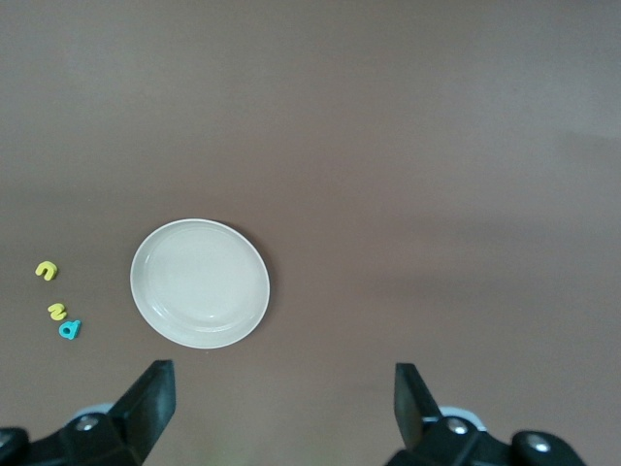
How far is it from the surface at (258, 25) over to the beige plate at (199, 282)? Answer in a sentence.
Measured in 3D, the distance from the surface at (258, 25) to the beige plate at (199, 282) is 0.357 metres.
Need depth of the surface at (258, 25) from the camera. Answer in a sentence.
From where the picture was taken, the surface at (258, 25) is about 0.467 metres away.
Give me the depth of the beige plate at (199, 282). Answer in a sentence.
The z-distance from the camera to the beige plate at (199, 282) is 0.552 metres.
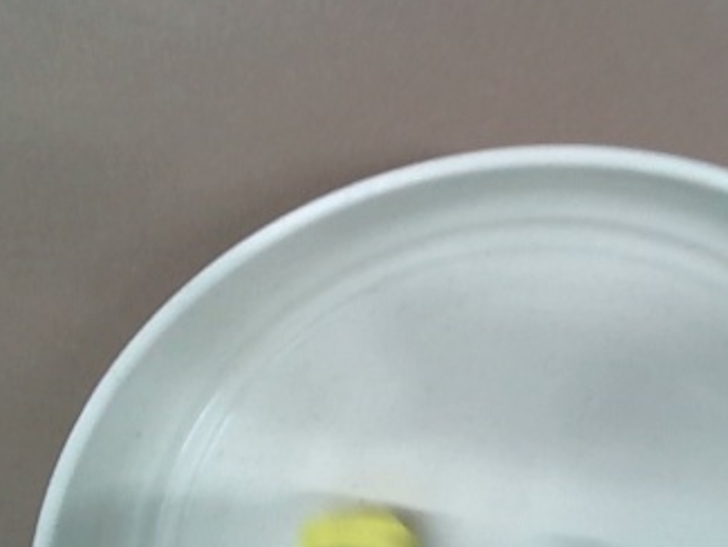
How far is it from the surface at (650, 256) over to the surface at (610, 444)? Answer in a sentence.
Measured in 3D, the distance from the surface at (650, 256) to the surface at (610, 444) is 0.040 metres.
Need depth of the surface at (650, 256) from the camera. Answer in a sentence.
From where the picture was taken, the surface at (650, 256) is about 0.161 metres away.
Give me the depth of the surface at (381, 1). Answer in a sentence.
The z-distance from the camera to the surface at (381, 1) is 0.168 metres.
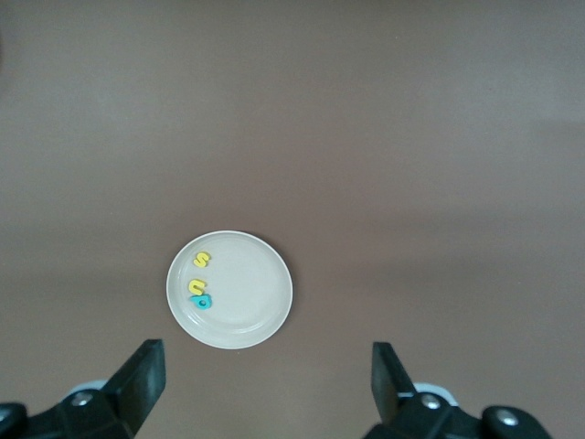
How far is it from the surface at (235, 47) over to the beige plate at (248, 306)? Answer in a sentence.
Measured in 3D, the distance from the surface at (235, 47) to the beige plate at (248, 306) is 0.398 metres.
Need depth of the beige plate at (248, 306) from the camera. Answer in a sentence.
From where the picture was taken, the beige plate at (248, 306) is about 0.579 metres away.
Give me the depth of the surface at (189, 328). Answer in a sentence.
The z-distance from the camera to the surface at (189, 328) is 0.574 metres.
